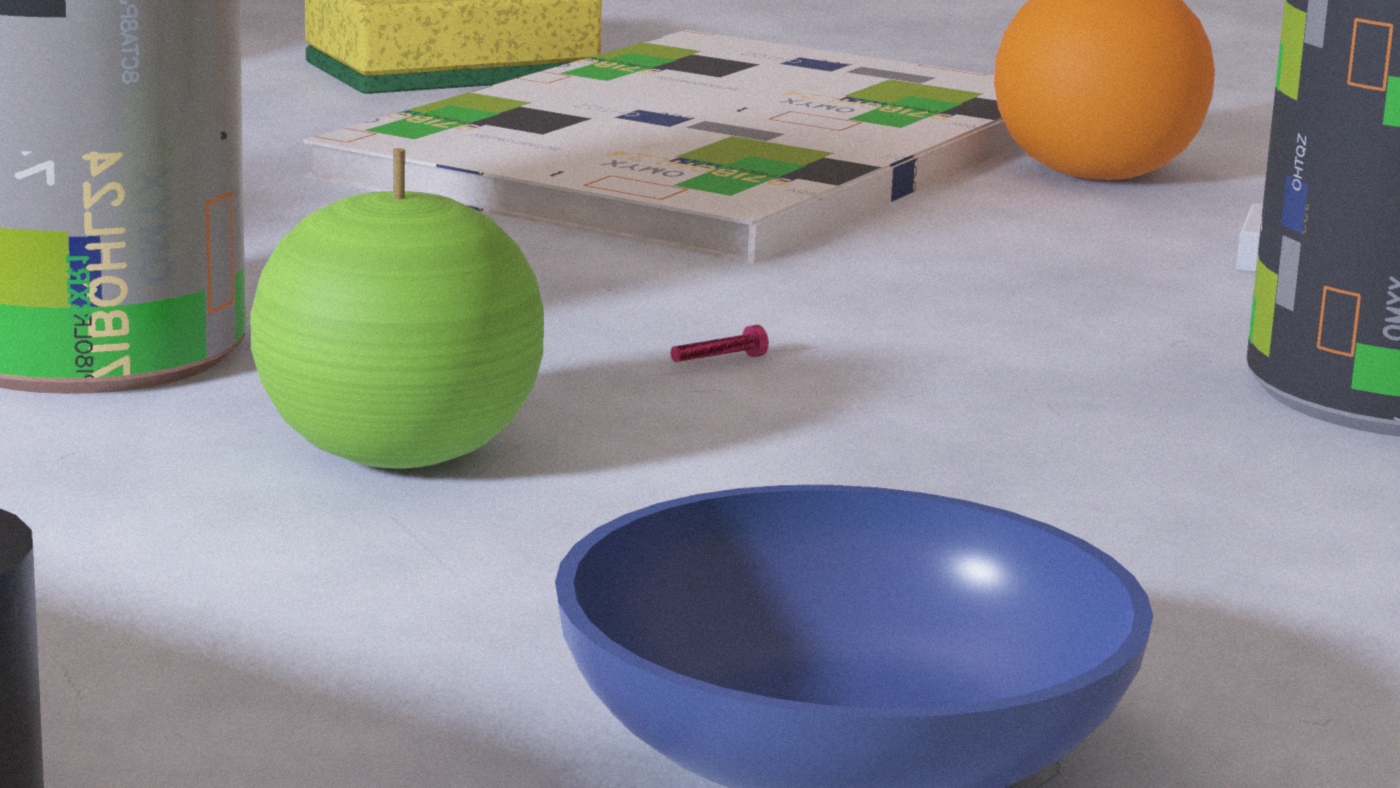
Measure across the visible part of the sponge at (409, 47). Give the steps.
Physical size: about 10.2 cm
Opposite edges: (307, 47), (600, 47)
Apparent size = 600 - 307 = 293 px
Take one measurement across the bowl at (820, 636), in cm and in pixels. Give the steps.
Physical size: about 9.1 cm
Opposite edges: (563, 636), (1148, 636)
Apparent size = 1148 - 563 = 585 px
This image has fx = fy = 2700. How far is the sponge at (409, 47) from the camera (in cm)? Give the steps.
Distance from the camera = focal length * physical size / apparent size = 2700 * 10.2 / 293 = 94.0 cm
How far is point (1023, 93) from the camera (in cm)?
80.5
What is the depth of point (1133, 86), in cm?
79.1
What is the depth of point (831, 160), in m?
0.789
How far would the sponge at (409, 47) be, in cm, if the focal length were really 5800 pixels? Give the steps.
Distance from the camera = focal length * physical size / apparent size = 5800 * 10.2 / 293 = 201.9 cm
